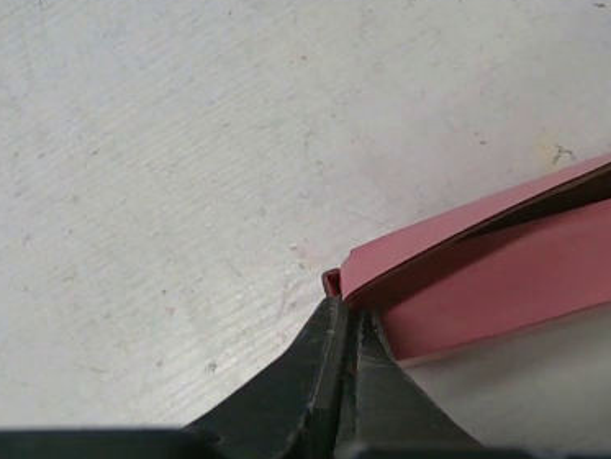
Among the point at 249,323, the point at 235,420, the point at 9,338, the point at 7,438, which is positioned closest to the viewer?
the point at 7,438

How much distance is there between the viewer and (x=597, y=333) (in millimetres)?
206

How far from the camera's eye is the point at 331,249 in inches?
9.14

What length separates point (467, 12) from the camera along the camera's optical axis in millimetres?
240

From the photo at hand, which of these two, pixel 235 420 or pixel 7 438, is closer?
pixel 7 438

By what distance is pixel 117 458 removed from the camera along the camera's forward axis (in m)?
0.033

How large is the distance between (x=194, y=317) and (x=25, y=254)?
74 millimetres

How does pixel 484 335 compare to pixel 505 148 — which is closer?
pixel 484 335

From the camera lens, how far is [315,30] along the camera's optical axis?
0.829 feet

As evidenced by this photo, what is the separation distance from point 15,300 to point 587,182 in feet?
0.702

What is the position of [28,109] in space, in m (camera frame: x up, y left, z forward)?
(0.049, 0.112, 0.274)

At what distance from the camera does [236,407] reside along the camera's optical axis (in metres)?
0.086

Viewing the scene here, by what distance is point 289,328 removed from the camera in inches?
9.05

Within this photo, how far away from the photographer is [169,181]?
25.3 centimetres

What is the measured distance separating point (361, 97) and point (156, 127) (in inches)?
3.19

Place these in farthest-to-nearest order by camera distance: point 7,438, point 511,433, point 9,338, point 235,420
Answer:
point 9,338, point 511,433, point 235,420, point 7,438

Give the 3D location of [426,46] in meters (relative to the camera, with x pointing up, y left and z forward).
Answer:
(0.069, -0.046, 0.241)

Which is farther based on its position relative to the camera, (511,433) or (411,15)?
(411,15)

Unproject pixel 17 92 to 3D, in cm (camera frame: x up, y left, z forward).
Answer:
(5.6, 11.7, 27.7)

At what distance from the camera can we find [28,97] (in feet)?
0.904

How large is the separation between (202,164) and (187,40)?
5.3 cm

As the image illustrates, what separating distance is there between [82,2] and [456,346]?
225mm

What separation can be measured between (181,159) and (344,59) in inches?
2.89
